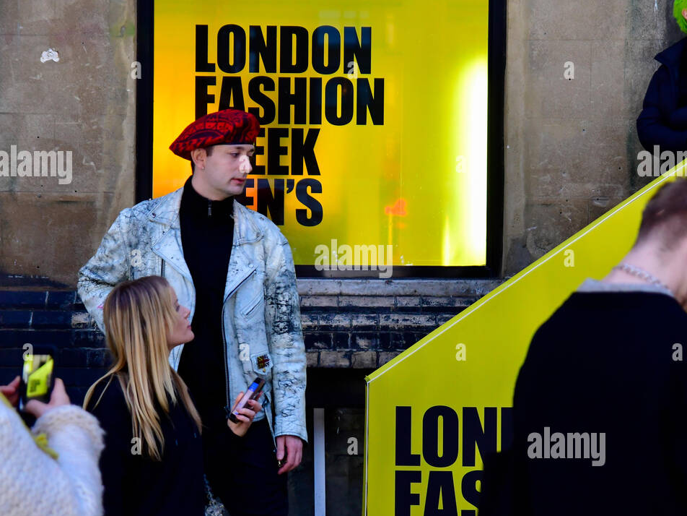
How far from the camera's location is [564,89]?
21.0 ft

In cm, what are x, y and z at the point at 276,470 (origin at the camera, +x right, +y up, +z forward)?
(-32, -102, 442)

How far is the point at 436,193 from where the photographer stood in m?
6.51

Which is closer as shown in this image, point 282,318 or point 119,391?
point 119,391

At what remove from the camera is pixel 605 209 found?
20.9ft

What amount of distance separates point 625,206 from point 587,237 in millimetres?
249

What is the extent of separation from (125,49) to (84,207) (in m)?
1.10

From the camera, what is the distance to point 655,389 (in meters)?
2.73

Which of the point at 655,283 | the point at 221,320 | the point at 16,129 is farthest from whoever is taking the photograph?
the point at 16,129

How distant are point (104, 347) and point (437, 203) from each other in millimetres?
2461

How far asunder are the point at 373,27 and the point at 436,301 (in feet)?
6.46

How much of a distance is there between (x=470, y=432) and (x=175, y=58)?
344 cm

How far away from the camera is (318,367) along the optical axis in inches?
232

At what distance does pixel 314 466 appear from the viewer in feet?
19.2

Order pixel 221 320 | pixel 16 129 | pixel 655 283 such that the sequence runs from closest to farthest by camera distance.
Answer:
pixel 655 283 < pixel 221 320 < pixel 16 129

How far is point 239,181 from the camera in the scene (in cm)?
463

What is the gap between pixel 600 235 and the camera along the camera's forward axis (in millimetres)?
4545

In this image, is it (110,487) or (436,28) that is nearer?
(110,487)

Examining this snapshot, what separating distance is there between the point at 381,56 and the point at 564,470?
415 cm

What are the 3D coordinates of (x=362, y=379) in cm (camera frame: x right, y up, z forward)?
(12, -79, 602)

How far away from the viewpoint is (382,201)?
6.52 meters

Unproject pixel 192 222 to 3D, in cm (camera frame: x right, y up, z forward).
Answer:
(-75, 18, 464)
